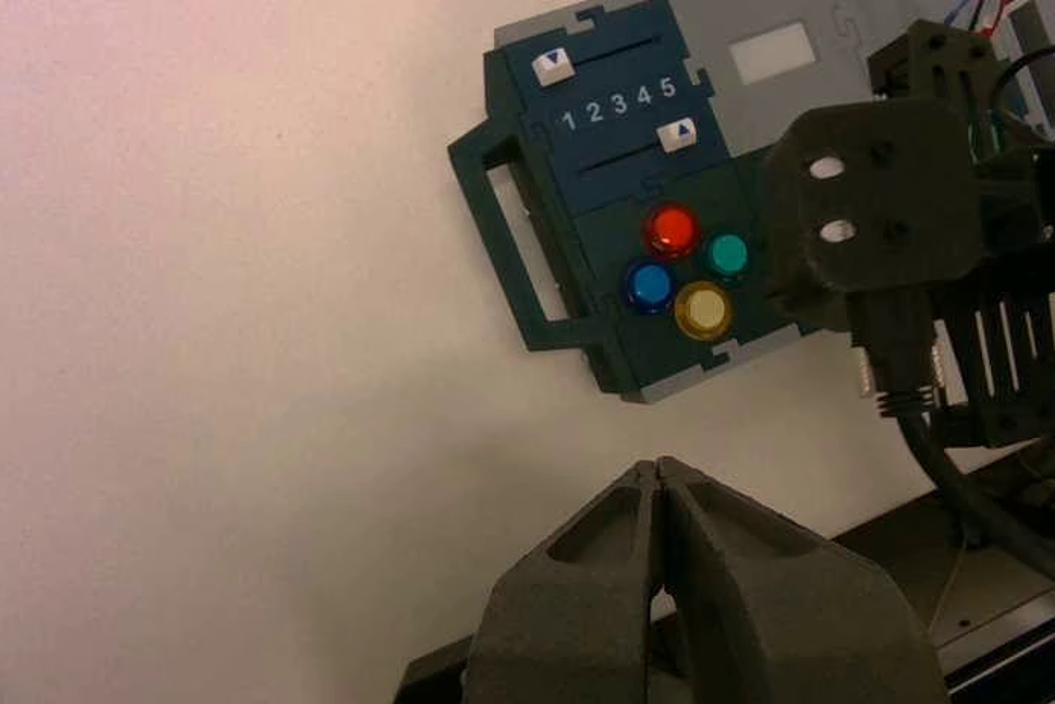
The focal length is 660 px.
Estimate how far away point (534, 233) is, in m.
0.411
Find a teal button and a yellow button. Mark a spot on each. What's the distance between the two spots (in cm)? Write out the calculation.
Teal button: pixel (730, 251), depth ≈ 36.0 cm
Yellow button: pixel (703, 304), depth ≈ 35.8 cm
Difference across the image ≈ 3.3 cm
Depth difference = 36.0 - 35.8 = 0.2 cm
Total distance = √(difference across the image² + depth difference²) = √(3.3² + 0.2²) = 3.3 cm
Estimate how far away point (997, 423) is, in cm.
21.7
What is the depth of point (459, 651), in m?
0.321
